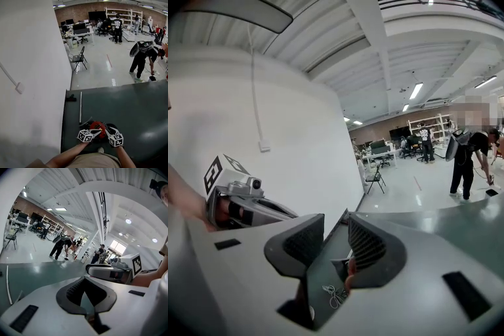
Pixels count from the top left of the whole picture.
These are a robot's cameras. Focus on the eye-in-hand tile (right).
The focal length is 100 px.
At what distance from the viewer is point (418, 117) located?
13.204ft

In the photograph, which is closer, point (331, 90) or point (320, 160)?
point (320, 160)

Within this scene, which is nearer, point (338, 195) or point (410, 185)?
point (338, 195)

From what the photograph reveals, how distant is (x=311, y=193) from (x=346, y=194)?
854 mm

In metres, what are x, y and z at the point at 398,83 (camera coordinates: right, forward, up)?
(1.866, 2.086, 2.528)

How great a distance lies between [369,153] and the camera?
14.172ft

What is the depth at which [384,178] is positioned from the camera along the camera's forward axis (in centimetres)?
330.9

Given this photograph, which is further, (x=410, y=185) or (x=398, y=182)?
(x=398, y=182)

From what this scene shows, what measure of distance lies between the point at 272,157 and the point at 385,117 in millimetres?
5373

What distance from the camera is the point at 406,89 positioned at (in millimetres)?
2419

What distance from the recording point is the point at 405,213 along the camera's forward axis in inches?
47.08

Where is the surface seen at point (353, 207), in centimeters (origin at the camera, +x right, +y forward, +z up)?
(36.1, 197.4, -83.4)

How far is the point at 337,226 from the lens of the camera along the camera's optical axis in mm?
1392

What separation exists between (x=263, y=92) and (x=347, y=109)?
3483 mm

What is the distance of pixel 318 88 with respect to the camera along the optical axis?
1.555m

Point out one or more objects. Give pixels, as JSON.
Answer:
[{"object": "thin white cord", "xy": [333, 294]}]

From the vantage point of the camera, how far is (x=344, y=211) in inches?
65.41

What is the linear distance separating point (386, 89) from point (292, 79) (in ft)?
8.420
